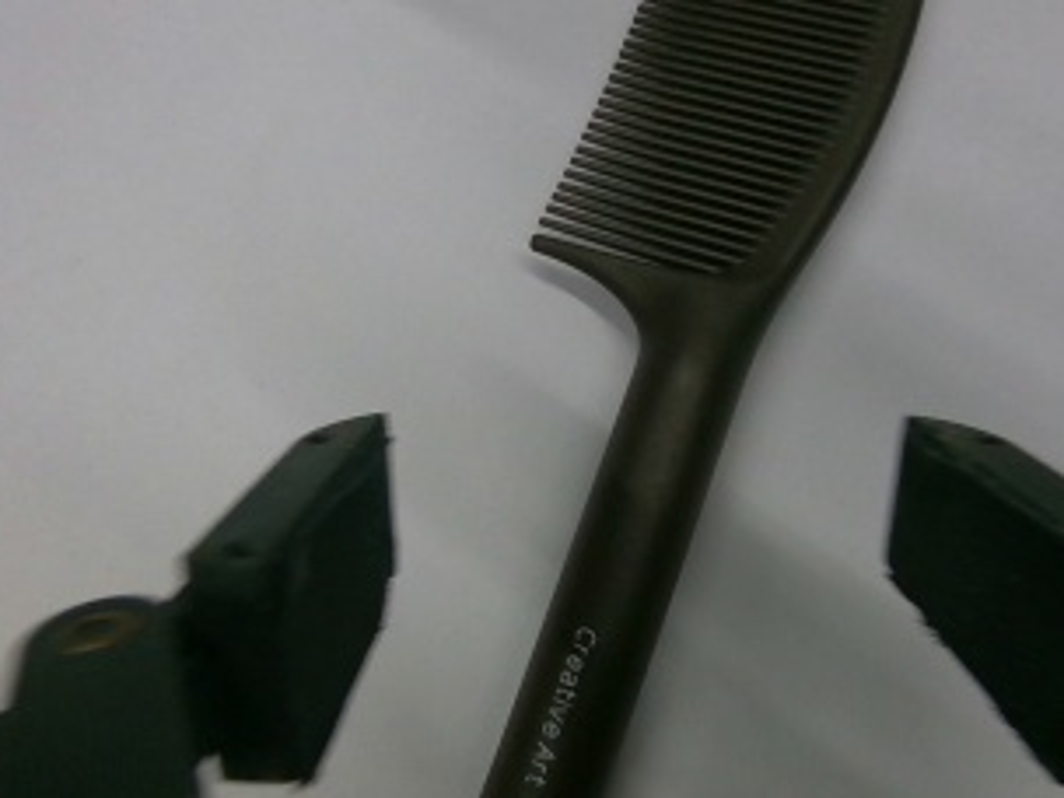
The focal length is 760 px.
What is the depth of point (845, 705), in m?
0.13
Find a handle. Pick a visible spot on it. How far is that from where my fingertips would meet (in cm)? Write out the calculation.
Where the fingertips would meet: at (636, 463), depth ≈ 11.2 cm
Handle: at (607, 617), depth ≈ 12.3 cm
Ahead = object depth - fingertip depth = 12.3 - 11.2 = 1.1 cm
Right of the fingertips ≈ -0.4 cm
Down from the fingertips ≈ 2.6 cm
Straight-line distance = sqrt(ahead^2 + right^2 + down^2) = sqrt(1.1^2 + (-0.4)^2 + 2.6^2) = 2.9 cm
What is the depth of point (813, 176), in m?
0.14
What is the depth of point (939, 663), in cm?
13.2
